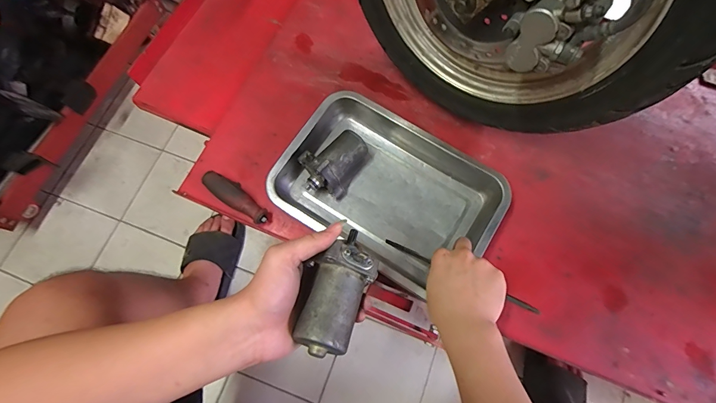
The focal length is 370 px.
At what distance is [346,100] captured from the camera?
0.57 metres

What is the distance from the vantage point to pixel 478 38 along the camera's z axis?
0.44 meters

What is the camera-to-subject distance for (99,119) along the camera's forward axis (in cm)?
99.0

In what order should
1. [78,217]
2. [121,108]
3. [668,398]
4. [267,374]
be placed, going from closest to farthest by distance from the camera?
1. [668,398]
2. [267,374]
3. [78,217]
4. [121,108]

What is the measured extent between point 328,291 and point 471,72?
0.39 meters

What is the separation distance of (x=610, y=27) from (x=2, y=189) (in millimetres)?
1080

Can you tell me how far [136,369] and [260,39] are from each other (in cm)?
56.3

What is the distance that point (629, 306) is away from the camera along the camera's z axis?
518 millimetres

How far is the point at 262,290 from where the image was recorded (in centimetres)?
29.4

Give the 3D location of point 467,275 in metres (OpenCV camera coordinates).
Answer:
(0.125, 0.084, 0.416)

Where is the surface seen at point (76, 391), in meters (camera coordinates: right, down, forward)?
(-0.206, 0.139, 0.268)

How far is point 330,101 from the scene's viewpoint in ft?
1.83

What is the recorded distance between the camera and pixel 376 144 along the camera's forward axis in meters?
0.59

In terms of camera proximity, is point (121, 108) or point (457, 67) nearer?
point (457, 67)

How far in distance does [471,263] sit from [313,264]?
19.2 centimetres

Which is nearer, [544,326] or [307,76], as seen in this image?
[544,326]

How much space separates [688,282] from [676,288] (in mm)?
22

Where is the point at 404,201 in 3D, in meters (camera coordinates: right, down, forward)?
(0.072, 0.000, 0.565)

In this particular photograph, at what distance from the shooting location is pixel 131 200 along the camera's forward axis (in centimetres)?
91.3

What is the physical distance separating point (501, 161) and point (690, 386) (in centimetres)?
38.3

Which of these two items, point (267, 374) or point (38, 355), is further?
point (267, 374)

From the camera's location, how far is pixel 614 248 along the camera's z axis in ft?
1.79

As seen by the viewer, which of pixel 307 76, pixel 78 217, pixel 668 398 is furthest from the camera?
pixel 78 217
